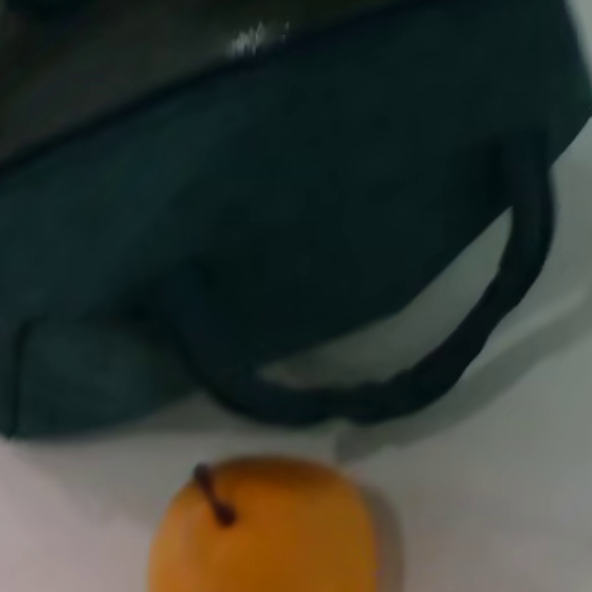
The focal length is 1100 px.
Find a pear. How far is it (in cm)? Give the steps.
Pixel: (264, 570)
Edge pixels: (148, 568), (377, 568)
Apparent size = 377 - 148 = 229 px
Physical size ~ 6.9 cm
Depth = focal length * physical size / apparent size = 1100 * 6.9 / 229 = 33.1 cm
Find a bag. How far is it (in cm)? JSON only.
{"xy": [214, 167], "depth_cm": 28.6}
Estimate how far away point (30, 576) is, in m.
0.388
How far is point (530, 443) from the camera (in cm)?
40.0
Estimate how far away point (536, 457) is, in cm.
39.7
